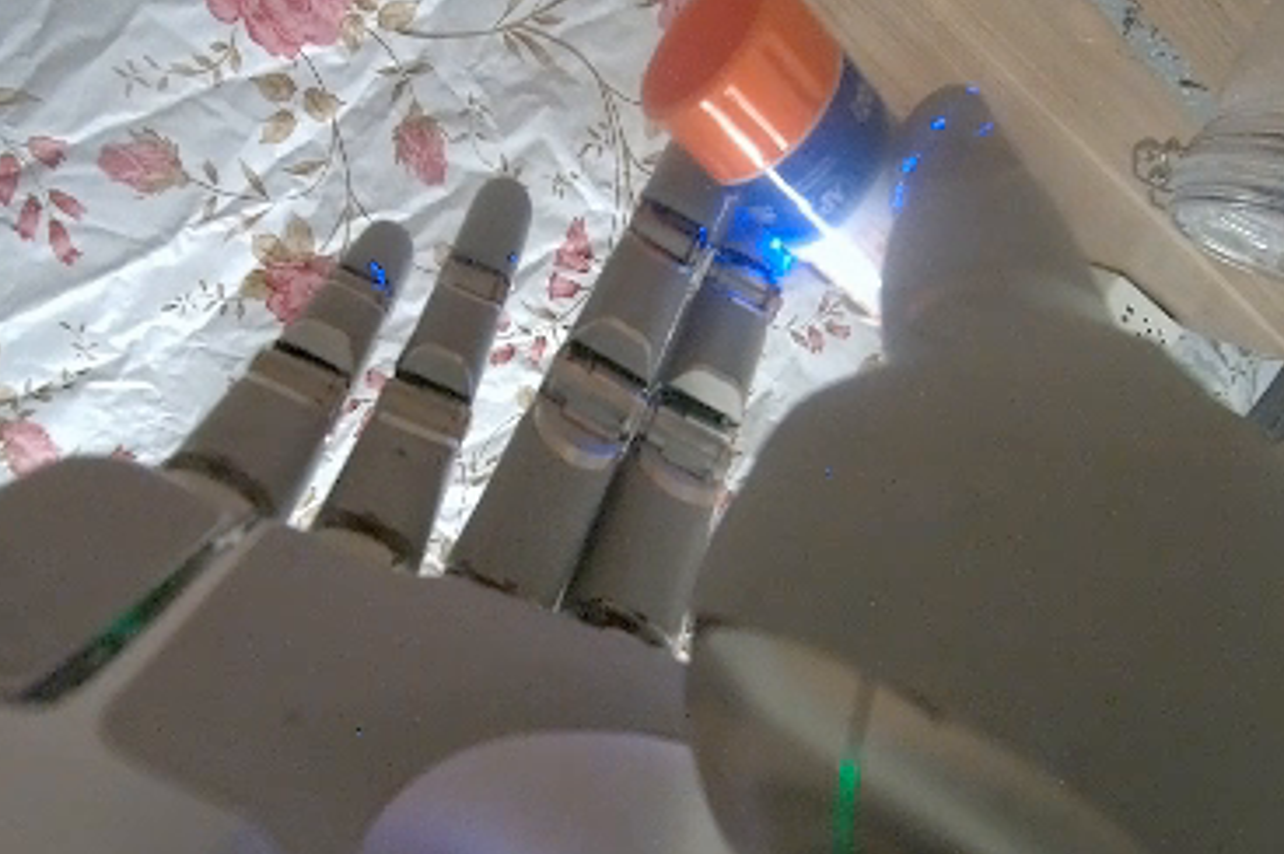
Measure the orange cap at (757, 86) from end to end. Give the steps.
Actual size ≈ 2.7 cm
Edge pixels: (682, 10), (805, 134)
Size in pixels = sqrt((805 - 682)^2 + (134 - 10)^2) = 175 px
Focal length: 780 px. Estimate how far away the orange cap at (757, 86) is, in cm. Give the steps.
Distance from the camera = focal length * actual size / size in pixels = 780 * 2.7 / 175 = 12.0 cm
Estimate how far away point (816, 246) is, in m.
0.13
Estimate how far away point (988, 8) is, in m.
0.40
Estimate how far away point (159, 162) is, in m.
0.46
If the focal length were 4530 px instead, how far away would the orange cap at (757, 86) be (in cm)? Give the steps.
Distance from the camera = focal length * actual size / size in pixels = 4530 * 2.7 / 175 = 69.9 cm
